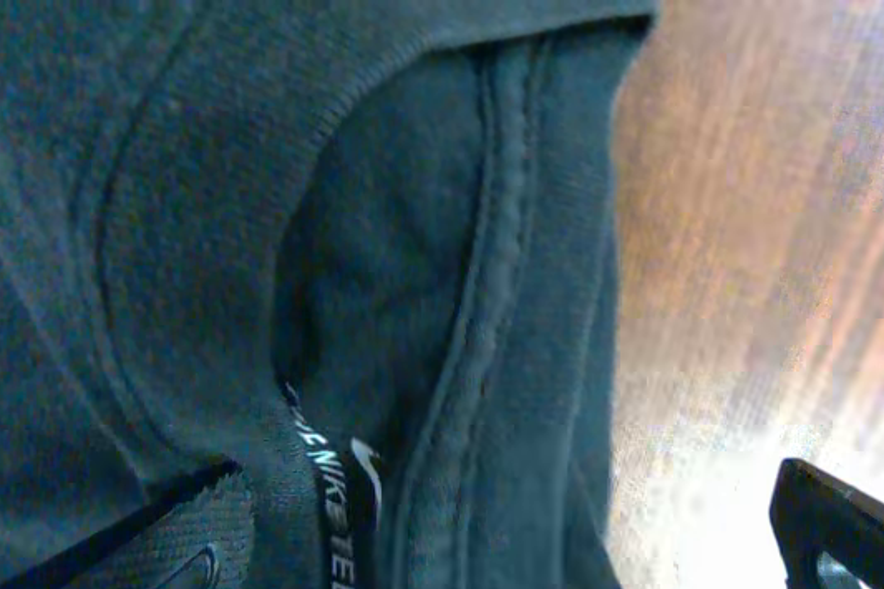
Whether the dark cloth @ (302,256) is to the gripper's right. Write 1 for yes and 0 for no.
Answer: 0
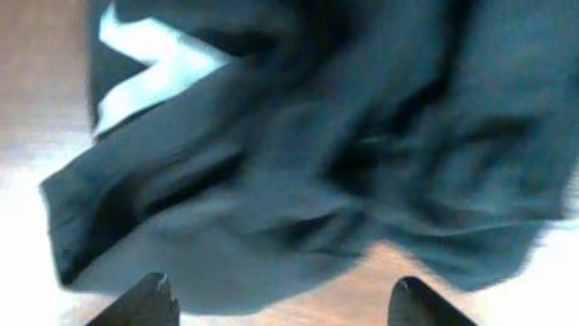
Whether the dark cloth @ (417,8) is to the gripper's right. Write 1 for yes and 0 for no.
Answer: 1
